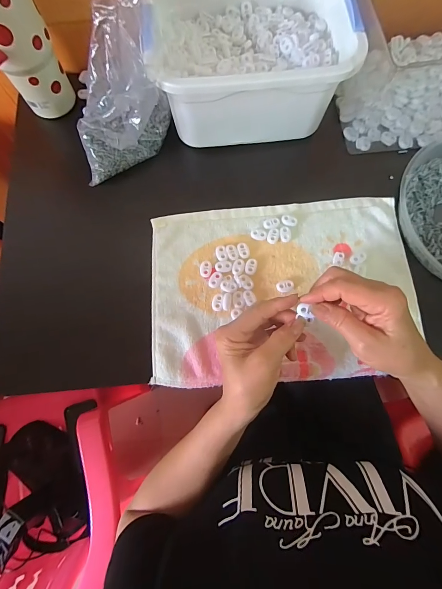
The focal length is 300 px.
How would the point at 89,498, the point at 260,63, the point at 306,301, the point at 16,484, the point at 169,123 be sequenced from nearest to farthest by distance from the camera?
the point at 306,301 → the point at 260,63 → the point at 169,123 → the point at 89,498 → the point at 16,484

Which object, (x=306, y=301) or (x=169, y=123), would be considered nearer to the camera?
(x=306, y=301)

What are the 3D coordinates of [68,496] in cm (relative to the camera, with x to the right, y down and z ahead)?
(-39.2, 51.8, 76.9)

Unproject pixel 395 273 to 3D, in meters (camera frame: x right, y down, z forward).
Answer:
(0.226, -0.027, 0.387)

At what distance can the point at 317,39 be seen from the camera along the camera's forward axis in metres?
0.39

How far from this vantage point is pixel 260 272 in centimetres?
39.4

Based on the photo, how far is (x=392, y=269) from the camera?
1.272ft

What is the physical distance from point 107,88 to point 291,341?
1.286 feet

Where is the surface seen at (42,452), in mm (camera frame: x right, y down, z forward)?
(-469, 415, 788)

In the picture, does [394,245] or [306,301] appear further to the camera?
[394,245]

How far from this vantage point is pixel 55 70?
0.42m

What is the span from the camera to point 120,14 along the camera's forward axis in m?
0.34

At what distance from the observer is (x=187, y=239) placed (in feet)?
1.32

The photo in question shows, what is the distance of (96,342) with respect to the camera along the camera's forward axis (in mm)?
511

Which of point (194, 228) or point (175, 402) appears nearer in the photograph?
point (194, 228)

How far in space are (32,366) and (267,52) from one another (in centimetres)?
53.2

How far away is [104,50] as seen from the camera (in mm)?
360

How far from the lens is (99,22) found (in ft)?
1.11

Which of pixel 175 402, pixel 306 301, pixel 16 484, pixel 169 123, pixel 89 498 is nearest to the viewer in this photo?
pixel 306 301

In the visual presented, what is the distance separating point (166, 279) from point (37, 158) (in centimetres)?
27.9

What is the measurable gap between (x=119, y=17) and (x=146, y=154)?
0.15 meters

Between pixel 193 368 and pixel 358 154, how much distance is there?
38.7cm

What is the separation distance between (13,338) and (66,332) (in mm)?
79
